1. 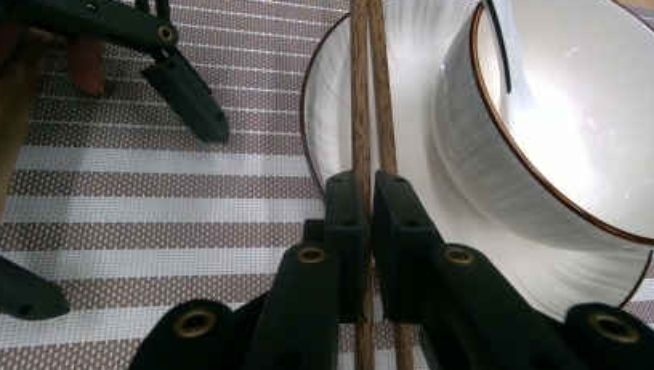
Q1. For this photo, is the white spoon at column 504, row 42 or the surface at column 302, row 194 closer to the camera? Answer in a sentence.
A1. The white spoon at column 504, row 42 sits closer.

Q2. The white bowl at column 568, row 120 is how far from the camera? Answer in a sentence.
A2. That's 16.7cm.

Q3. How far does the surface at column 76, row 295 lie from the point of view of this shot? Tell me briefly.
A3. About 13.2cm.

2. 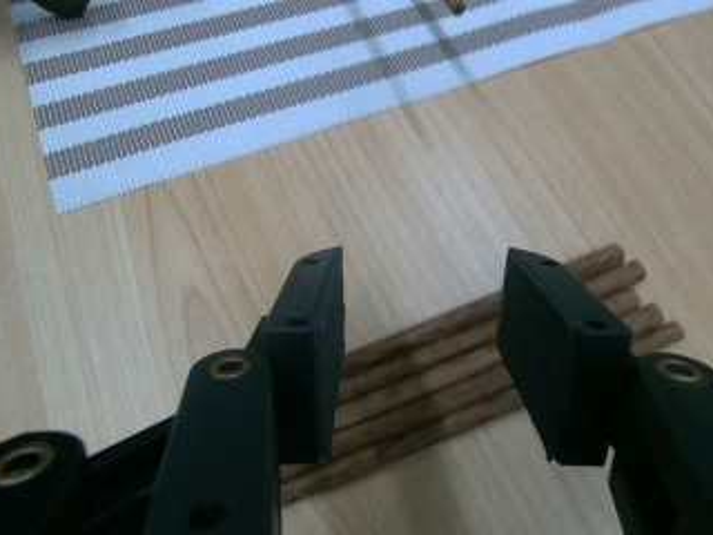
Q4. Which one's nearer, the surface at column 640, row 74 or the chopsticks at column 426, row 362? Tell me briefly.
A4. Should be the chopsticks at column 426, row 362.

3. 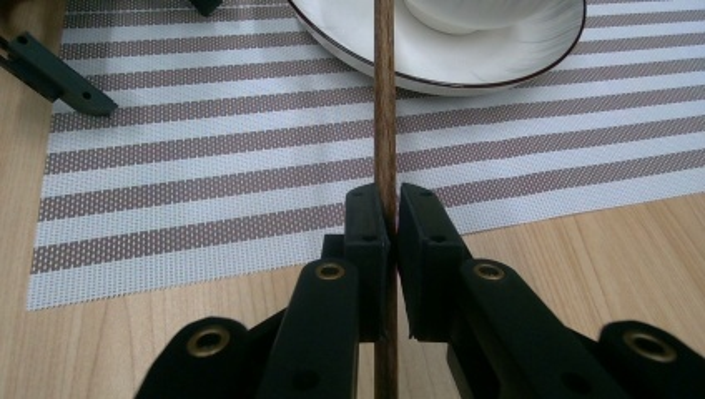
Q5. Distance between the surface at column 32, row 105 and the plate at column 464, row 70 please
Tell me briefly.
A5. About 22.3cm apart.

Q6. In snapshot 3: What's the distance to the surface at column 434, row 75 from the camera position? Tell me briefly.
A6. Roughly 20.0cm from the viewpoint.

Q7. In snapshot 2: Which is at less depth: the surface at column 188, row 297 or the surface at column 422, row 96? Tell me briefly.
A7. Closer: the surface at column 188, row 297

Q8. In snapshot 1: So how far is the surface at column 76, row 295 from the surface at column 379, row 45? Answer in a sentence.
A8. I get 14.9cm.

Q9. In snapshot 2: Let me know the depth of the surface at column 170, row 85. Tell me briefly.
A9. Around 18.4cm.

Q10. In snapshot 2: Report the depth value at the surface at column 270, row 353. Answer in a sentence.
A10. I'd estimate 7.1cm.

